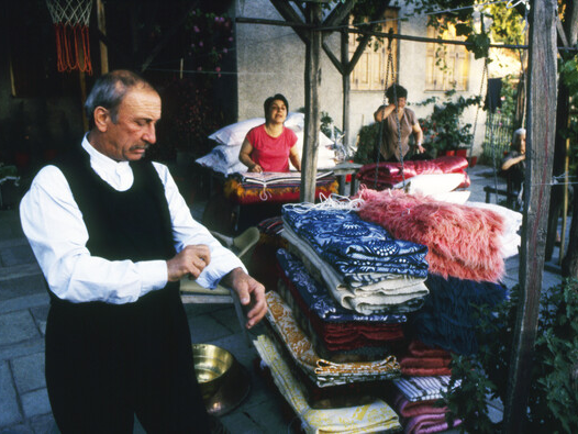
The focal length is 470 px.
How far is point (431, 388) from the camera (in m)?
2.453
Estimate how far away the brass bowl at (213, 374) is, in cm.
305.9
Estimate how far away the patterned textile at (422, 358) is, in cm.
248.6
